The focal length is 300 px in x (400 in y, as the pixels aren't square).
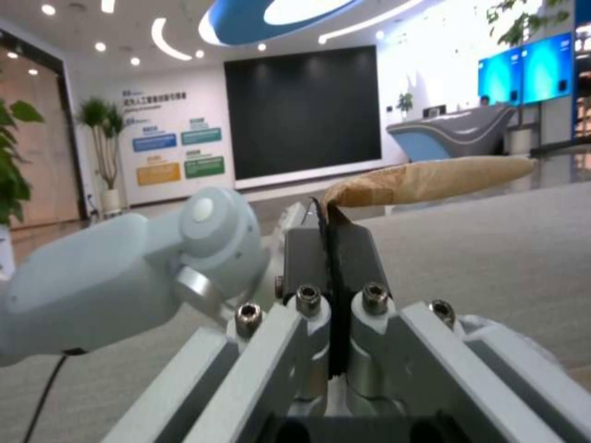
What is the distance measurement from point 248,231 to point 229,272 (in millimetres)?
34

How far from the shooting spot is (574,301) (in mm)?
1165

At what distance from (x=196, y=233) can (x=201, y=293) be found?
0.040m

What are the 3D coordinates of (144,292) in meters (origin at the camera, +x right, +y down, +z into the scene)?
(-0.138, 0.050, 0.271)

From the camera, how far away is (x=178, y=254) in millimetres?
274

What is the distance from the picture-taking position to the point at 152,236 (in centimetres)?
28.0

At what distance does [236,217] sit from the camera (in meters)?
0.279

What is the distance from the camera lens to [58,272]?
0.271 m

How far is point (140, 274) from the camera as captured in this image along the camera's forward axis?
26.8 cm

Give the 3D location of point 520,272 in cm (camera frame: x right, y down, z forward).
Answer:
(107.8, 19.7, 143.7)

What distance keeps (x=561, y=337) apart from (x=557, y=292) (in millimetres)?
317

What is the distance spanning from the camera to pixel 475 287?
1.385 m

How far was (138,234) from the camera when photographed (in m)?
0.282

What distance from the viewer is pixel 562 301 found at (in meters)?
1.176

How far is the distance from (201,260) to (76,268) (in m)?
0.114

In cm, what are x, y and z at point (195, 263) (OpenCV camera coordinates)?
(-9.2, 3.0, 27.1)
